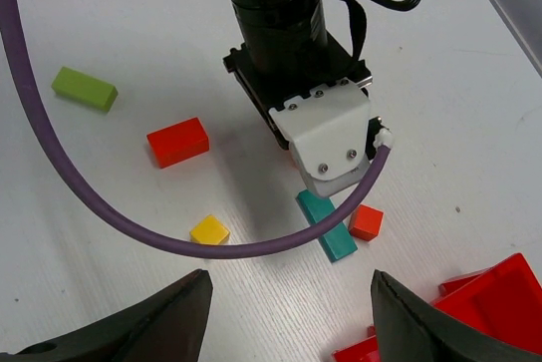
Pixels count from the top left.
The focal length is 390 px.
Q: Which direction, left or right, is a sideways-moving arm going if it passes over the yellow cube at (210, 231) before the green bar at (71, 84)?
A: left
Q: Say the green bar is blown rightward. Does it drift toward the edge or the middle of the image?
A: the middle
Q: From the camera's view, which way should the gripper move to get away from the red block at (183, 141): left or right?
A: right
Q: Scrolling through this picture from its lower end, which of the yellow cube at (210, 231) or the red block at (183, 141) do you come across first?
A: the yellow cube
